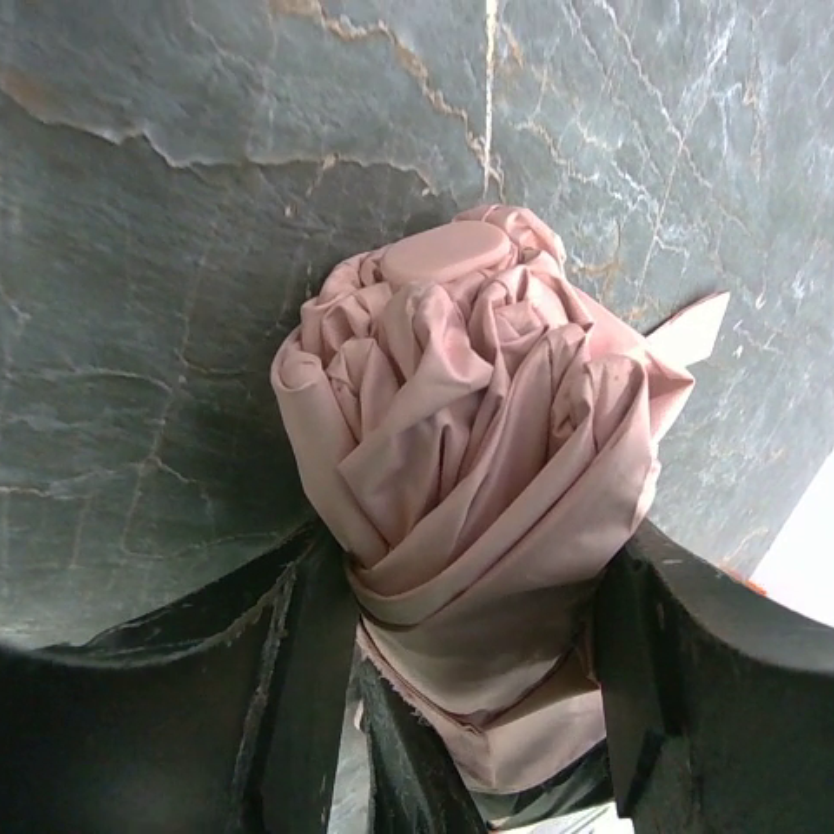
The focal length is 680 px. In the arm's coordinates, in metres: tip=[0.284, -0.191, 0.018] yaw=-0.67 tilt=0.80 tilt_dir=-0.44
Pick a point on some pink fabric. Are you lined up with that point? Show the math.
Pink fabric: pixel (476, 416)
Where the gripper would land if it went straight down: (410, 463)
Offset right in the picture ≈ -0.015 m (measured in the arm's xy plane; from this camera angle, the point appears right of the landing spot)
Offset up in the picture ≈ 0.045 m
Picture right, in the arm's axes = (cos(yaw), sin(yaw)) = (cos(-0.67), sin(-0.67)) = (0.784, -0.621)
Picture up, in the arm's axes = (-sin(yaw), cos(yaw)) = (0.621, 0.784)
Move = offset right × picture right + offset up × picture up = -0.015 × (0.784, -0.621) + 0.045 × (0.621, 0.784) = (0.016, 0.045) m
Goal = tip + move = (0.284, -0.191) + (0.016, 0.045) = (0.300, -0.146) m
Length of the move = √(0.016² + 0.045²) = 0.048 m
Lined up (within 0.02 m)? 0.048 ≥ 0.02, so no
